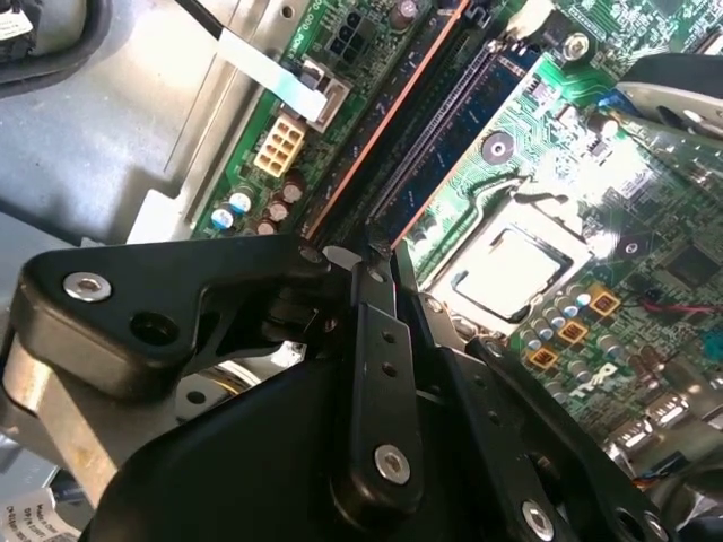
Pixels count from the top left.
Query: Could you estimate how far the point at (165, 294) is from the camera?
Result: 7.6 cm
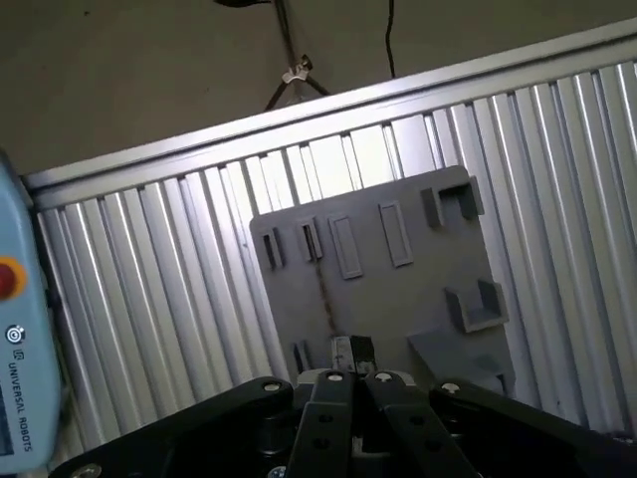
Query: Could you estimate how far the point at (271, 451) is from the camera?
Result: 10.5 cm
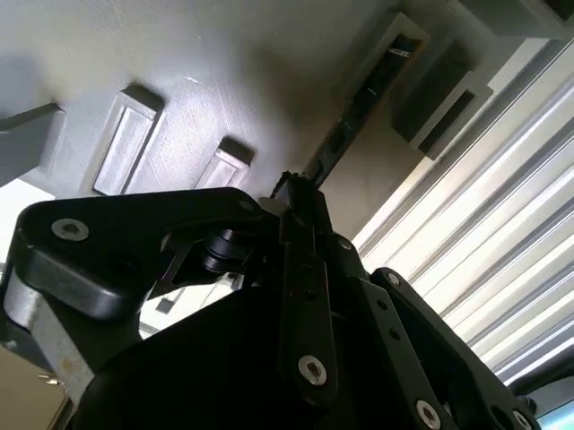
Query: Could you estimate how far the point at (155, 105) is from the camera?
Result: 15.7 cm
